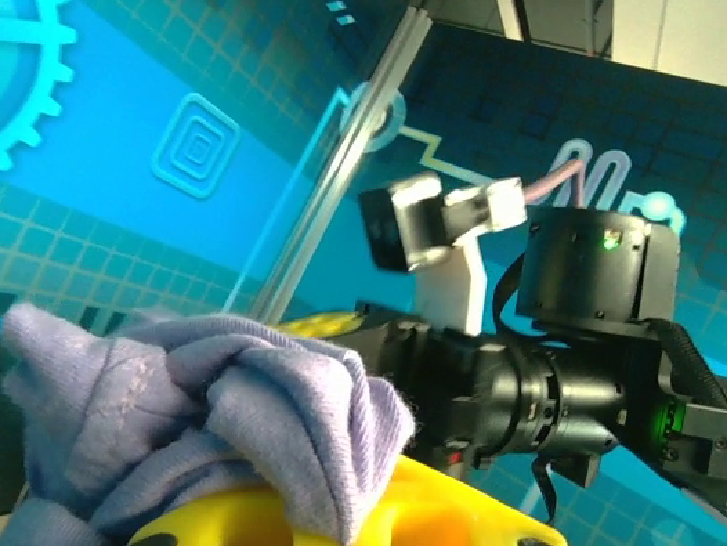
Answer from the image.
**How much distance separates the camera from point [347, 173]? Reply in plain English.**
The z-distance from the camera to point [347, 173] is 91.4 cm.

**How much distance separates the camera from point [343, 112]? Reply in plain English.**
The z-distance from the camera to point [343, 112] is 90.0 cm.

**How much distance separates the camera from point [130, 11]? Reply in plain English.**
The z-distance from the camera to point [130, 11] is 54.5 cm.

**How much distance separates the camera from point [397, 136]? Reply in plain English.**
The z-distance from the camera to point [397, 136] is 90.4 cm.

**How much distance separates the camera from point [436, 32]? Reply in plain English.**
The z-distance from the camera to point [436, 32] is 91.9 cm.

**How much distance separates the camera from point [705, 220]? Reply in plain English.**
The z-distance from the camera to point [705, 220] is 70.3 cm.

